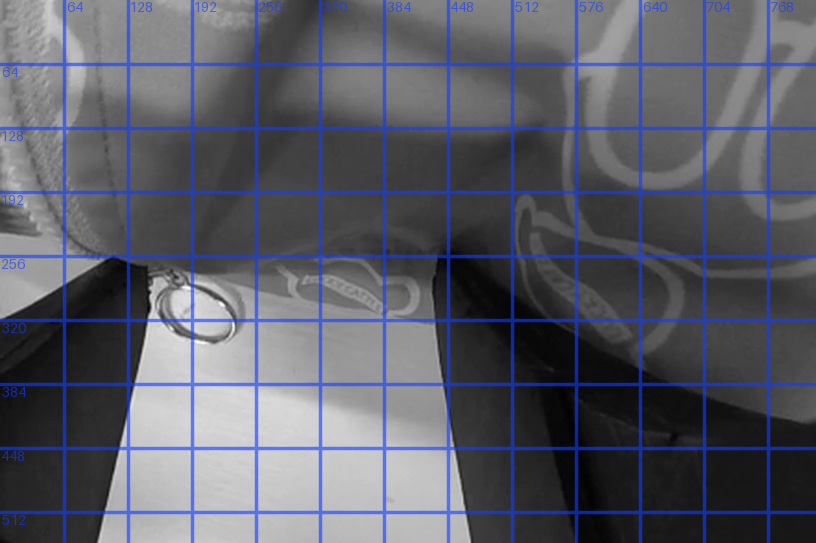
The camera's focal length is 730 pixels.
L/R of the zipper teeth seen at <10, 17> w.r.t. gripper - Left.
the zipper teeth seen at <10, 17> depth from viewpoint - 96 mm.
